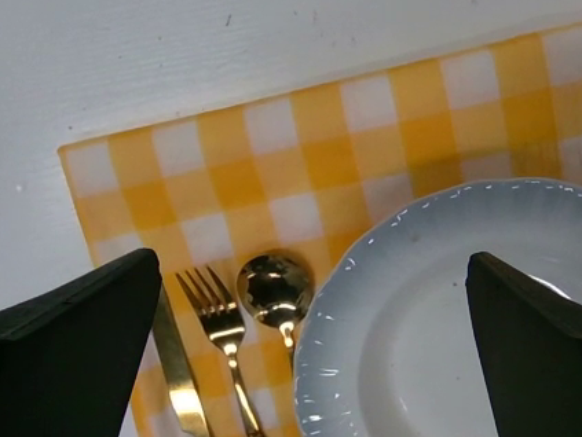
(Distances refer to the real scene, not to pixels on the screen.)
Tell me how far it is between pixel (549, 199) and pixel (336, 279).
~10.5 cm
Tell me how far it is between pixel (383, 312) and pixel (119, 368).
~16.4 cm
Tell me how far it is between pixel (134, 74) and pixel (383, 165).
~14.5 cm
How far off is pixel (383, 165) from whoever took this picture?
Pixel (383, 165) sits about 27.2 cm away.
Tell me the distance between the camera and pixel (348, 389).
Depth: 27.5 cm.
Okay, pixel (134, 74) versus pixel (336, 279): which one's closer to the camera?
That would be pixel (336, 279).
